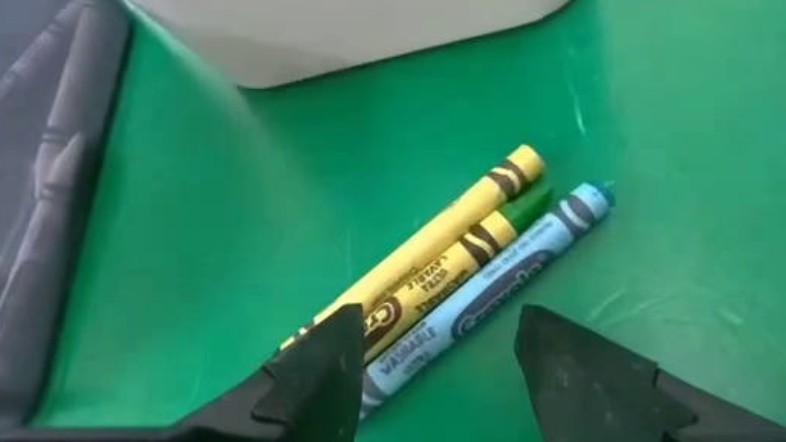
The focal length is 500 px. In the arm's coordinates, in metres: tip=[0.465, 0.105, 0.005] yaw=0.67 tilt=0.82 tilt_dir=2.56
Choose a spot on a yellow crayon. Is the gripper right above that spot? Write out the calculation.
Yellow crayon: pixel (435, 236)
Spot straight below the gripper: (446, 326)
Offset right in the picture: about -0.001 m
Offset up in the picture: about 0.021 m
Picture right, in the arm's axes = (cos(yaw), sin(yaw)) = (cos(0.67), sin(0.67)) = (0.784, 0.621)
Picture up, in the arm's axes = (-sin(yaw), cos(yaw)) = (-0.621, 0.784)
Move = offset right * picture right + offset up * picture up = -0.001 * (0.784, 0.621) + 0.021 * (-0.621, 0.784) = (-0.014, 0.016) m
New position = tip + move = (0.465, 0.105) + (-0.014, 0.016) = (0.451, 0.121) m
Distance to move = sqrt((-0.014)^2 + 0.016^2) = 0.021 m
Lined up (within 0.02 m)? 0.021 >= 0.02, so no
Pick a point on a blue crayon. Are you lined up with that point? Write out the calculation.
Blue crayon: pixel (496, 295)
Spot straight below the gripper: (446, 326)
Offset right in the picture: about 0.011 m
Offset up in the picture: about 0.006 m
Picture right, in the arm's axes = (cos(yaw), sin(yaw)) = (cos(0.67), sin(0.67)) = (0.784, 0.621)
Picture up, in the arm's axes = (-sin(yaw), cos(yaw)) = (-0.621, 0.784)
Move = offset right * picture right + offset up * picture up = 0.011 * (0.784, 0.621) + 0.006 * (-0.621, 0.784) = (0.005, 0.012) m
New position = tip + move = (0.465, 0.105) + (0.005, 0.012) = (0.470, 0.117) m
Distance to move = sqrt(0.005^2 + 0.012^2) = 0.013 m
Lined up (within 0.02 m)? 0.013 < 0.02, so yes
